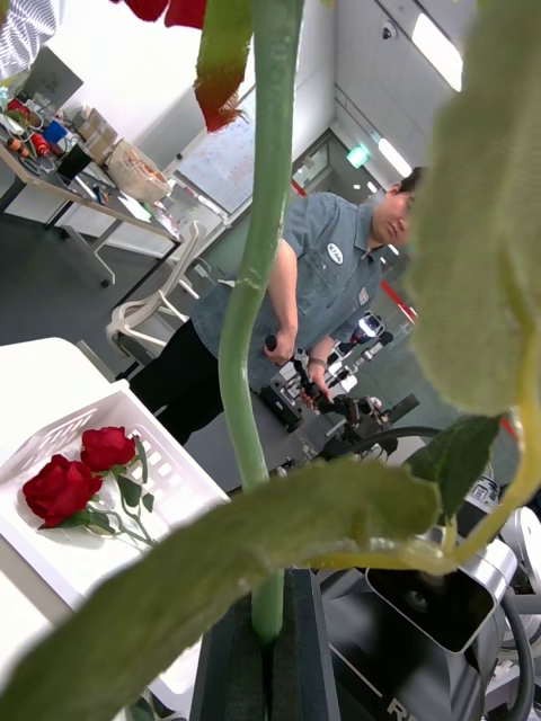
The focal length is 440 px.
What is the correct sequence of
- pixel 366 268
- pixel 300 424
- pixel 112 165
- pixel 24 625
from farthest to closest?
1. pixel 300 424
2. pixel 112 165
3. pixel 366 268
4. pixel 24 625

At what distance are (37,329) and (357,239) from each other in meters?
1.697

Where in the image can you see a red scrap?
(169,9)

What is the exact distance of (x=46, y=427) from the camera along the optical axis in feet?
1.711

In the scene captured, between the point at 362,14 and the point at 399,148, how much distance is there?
1488 mm

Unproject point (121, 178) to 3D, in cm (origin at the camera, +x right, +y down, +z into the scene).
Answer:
(-81.4, -101.0, 243.2)

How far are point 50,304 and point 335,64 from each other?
387.8cm

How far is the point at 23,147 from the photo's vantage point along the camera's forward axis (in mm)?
1565

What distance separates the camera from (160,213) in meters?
2.899

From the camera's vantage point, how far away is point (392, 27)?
11.429ft

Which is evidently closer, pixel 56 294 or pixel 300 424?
pixel 56 294

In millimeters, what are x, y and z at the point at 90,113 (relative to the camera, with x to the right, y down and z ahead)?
(-964, -1348, 2378)

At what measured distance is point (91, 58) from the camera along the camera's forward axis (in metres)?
2.208

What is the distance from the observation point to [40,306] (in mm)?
2391

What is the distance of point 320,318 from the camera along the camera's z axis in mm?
1423

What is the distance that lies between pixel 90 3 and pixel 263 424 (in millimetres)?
3248

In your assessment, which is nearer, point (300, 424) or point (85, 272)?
point (85, 272)

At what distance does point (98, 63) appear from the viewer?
2.260 m
